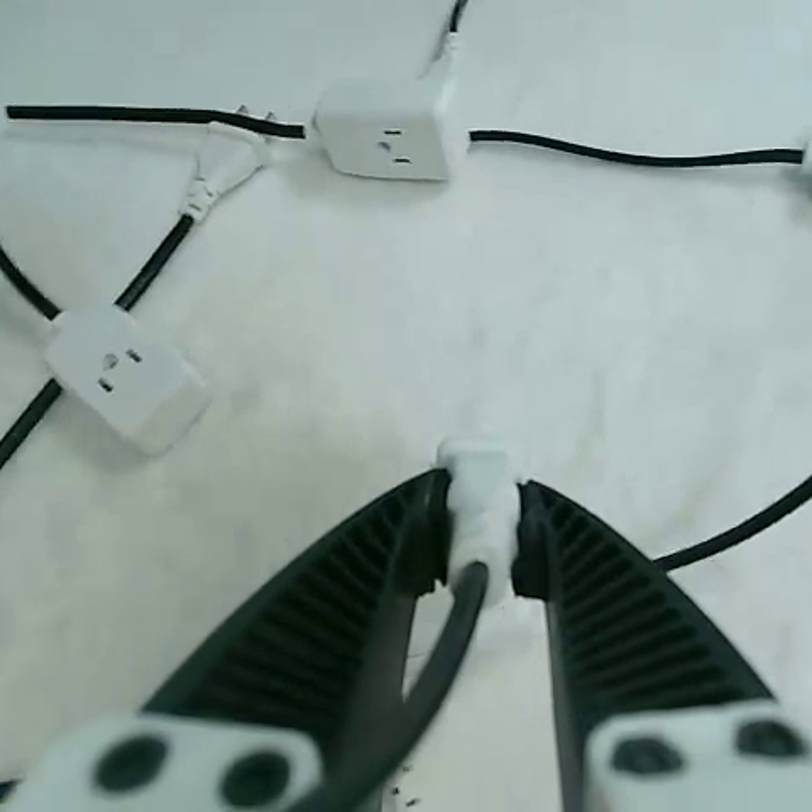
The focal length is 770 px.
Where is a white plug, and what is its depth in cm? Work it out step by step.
Pixel: (126, 373)
Edge pixels: (93, 408), (153, 337)
Size in pixels = √((153 - 93)² + (408 - 337)²) = 93 px
Actual size ≈ 2.8 cm
Distance = focal length · actual size / size in pixels = 770 · 2.8 / 93 = 23.2 cm
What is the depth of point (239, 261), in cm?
27.5
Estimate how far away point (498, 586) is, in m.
0.12
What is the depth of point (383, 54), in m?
0.31
